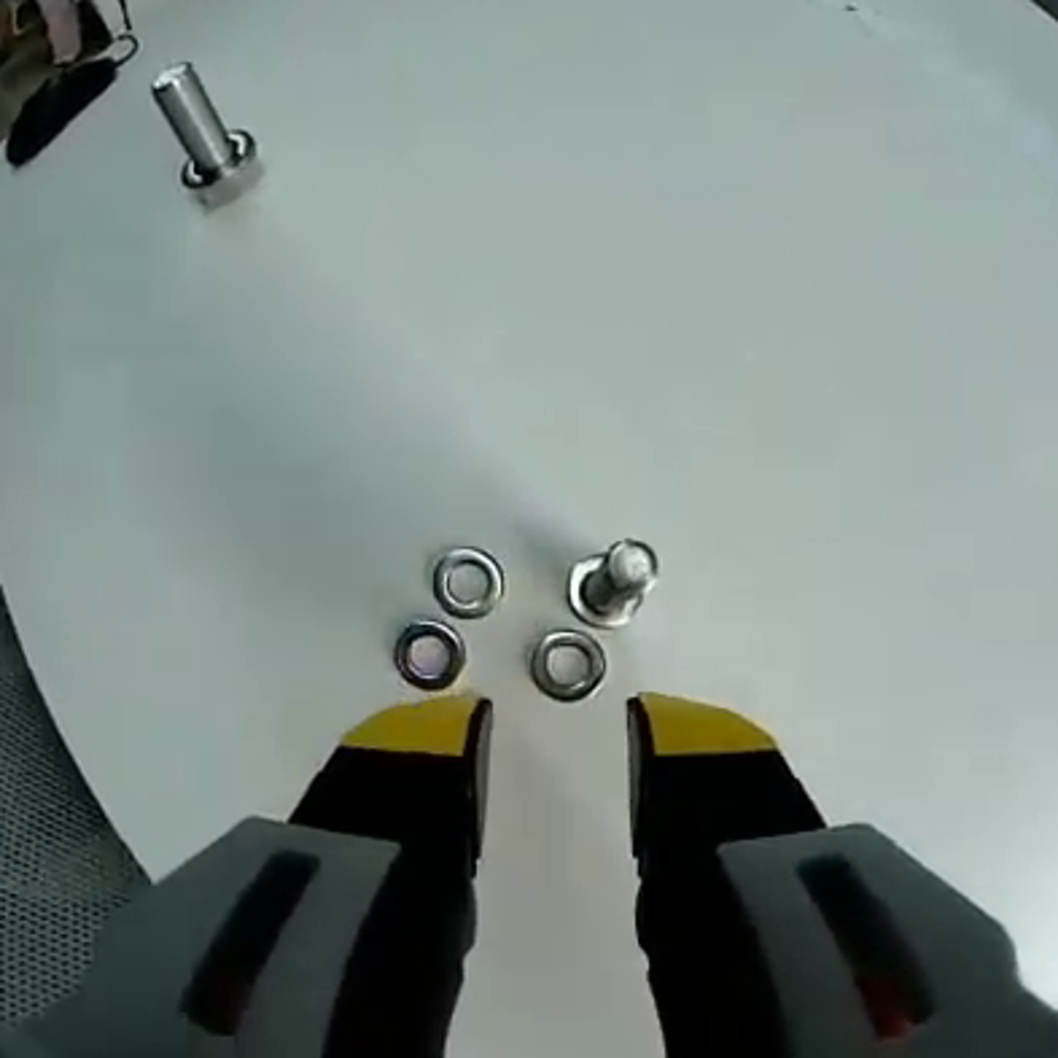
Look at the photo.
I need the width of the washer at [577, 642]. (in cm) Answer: 2.0 cm.
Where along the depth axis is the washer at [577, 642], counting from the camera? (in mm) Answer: 144 mm.
